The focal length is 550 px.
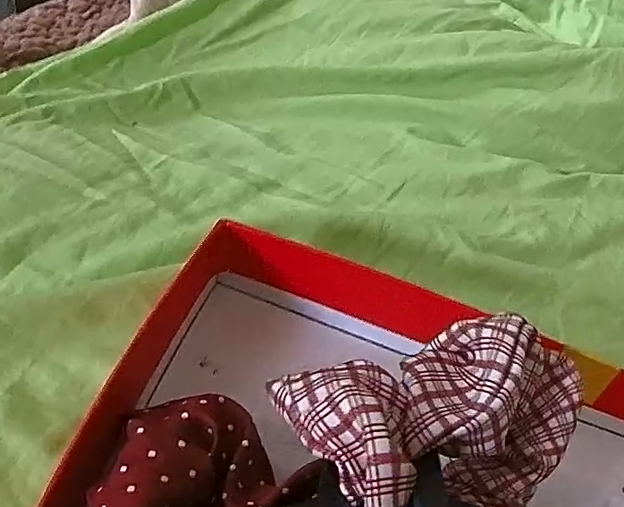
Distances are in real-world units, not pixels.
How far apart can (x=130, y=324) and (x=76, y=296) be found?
23mm

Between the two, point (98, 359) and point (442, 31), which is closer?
point (98, 359)

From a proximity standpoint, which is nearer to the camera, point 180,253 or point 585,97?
point 180,253

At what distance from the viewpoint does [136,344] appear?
0.143 m

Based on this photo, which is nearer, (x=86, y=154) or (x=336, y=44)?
(x=86, y=154)

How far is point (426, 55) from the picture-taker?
1.124 feet

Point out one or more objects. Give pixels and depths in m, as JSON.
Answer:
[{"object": "plaid scrunchie", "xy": [463, 409], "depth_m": 0.105}]

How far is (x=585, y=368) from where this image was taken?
0.575 ft

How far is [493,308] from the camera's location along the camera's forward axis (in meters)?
0.220

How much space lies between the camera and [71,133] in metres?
0.255

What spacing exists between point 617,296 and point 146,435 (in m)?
0.229

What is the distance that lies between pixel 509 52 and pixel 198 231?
0.822 feet

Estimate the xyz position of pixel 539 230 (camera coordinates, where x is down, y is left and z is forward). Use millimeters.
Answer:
(-14, -116, 266)

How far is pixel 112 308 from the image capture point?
7.19 inches

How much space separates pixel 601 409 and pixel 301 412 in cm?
13.4

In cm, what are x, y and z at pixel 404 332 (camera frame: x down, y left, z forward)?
(2.7, -3.2, 18.9)

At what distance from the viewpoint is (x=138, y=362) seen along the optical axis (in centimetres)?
14.6

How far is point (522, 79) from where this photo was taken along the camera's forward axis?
335 mm
